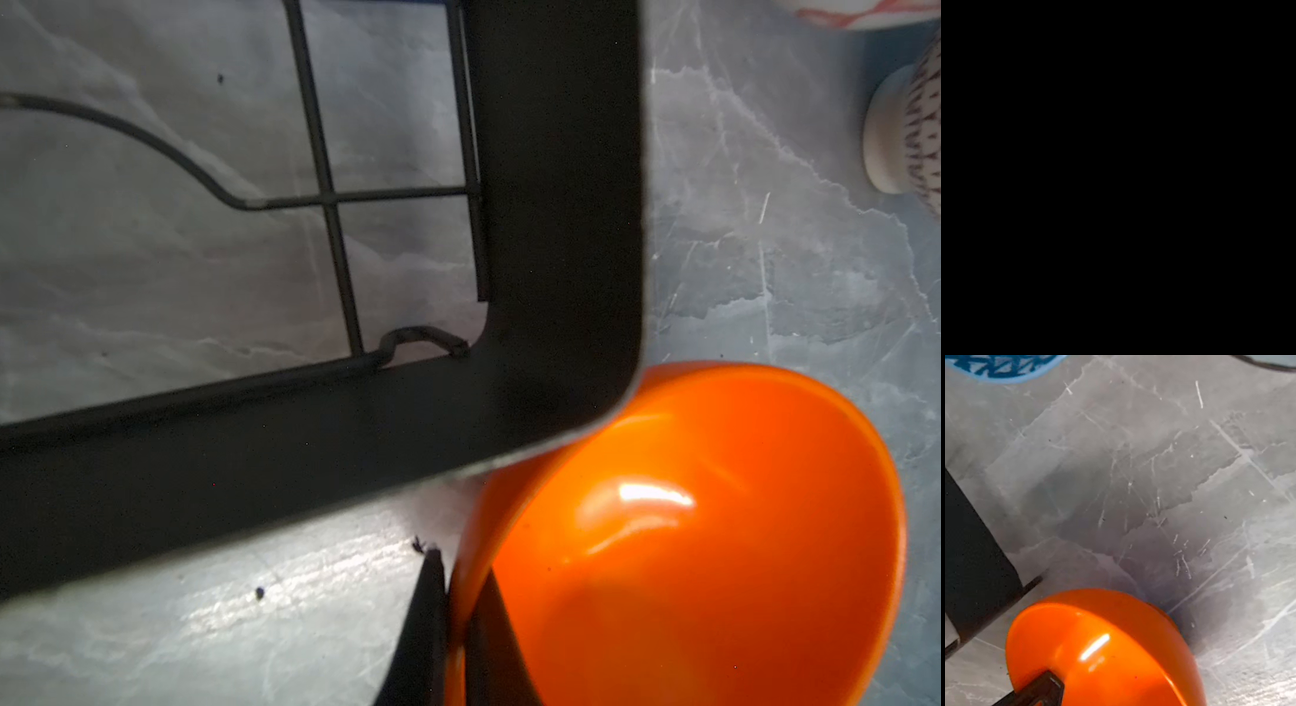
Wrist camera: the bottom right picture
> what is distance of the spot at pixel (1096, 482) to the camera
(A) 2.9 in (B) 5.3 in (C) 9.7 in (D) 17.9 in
(C) 9.7 in
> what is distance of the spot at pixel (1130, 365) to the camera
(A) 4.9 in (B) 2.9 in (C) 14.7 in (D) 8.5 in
(D) 8.5 in
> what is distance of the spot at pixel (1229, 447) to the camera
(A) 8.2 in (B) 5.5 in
(A) 8.2 in
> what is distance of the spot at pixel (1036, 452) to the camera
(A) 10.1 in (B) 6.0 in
(A) 10.1 in
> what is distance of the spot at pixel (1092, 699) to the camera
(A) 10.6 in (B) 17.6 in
(A) 10.6 in
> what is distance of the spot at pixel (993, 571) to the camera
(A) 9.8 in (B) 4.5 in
(A) 9.8 in
